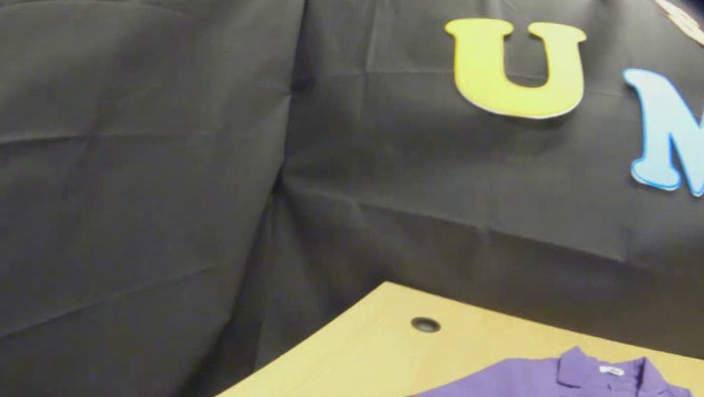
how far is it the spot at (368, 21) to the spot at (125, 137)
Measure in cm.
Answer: About 79.3 centimetres, straight-line.
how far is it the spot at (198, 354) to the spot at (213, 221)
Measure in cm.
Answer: About 40.8 centimetres, straight-line.
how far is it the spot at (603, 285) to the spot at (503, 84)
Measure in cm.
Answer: About 55.2 centimetres, straight-line.
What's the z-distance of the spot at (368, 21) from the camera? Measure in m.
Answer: Approximately 0.887 metres.
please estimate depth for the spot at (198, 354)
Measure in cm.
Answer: It's 67.8 centimetres away.
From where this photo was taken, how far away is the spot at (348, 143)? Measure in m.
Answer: I'd estimate 0.875 metres.
